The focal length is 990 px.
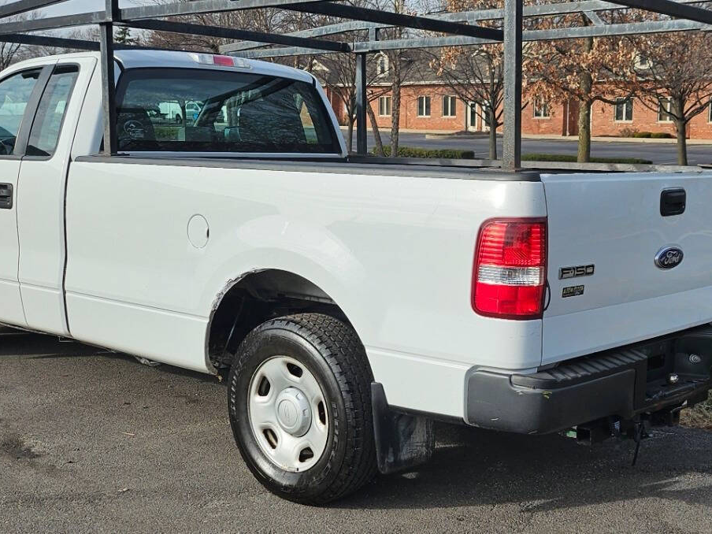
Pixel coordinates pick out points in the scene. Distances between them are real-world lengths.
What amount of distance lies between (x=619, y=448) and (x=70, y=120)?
3.35 m

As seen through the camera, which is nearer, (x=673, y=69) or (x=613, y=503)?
(x=613, y=503)

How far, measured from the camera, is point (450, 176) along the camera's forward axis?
357 centimetres

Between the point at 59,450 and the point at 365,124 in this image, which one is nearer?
the point at 59,450

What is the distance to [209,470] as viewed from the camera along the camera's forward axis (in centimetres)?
456

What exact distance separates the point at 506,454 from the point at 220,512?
155 centimetres

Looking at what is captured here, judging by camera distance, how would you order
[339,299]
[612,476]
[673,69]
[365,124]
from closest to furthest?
[339,299] < [612,476] < [365,124] < [673,69]

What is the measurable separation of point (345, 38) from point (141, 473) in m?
13.4

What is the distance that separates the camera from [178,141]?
5.62 meters

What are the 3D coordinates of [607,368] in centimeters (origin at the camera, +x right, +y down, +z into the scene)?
(94, 38, 373)

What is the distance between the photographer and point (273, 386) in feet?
13.9

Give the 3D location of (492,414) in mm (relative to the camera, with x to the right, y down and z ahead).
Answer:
(487, 527, 3542)

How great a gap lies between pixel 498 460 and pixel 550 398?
55.5 inches

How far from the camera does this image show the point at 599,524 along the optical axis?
160 inches

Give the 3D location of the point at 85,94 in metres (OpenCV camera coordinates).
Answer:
(-1.46, -0.93, 5.27)

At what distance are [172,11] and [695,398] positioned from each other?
297 cm

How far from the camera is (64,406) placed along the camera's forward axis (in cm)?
551

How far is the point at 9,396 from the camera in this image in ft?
18.6

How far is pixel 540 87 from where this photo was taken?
793 inches

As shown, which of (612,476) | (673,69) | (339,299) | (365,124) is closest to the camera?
(339,299)

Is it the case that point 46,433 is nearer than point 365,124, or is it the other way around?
point 46,433

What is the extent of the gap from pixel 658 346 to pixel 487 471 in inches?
41.0

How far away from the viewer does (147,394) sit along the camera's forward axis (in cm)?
579
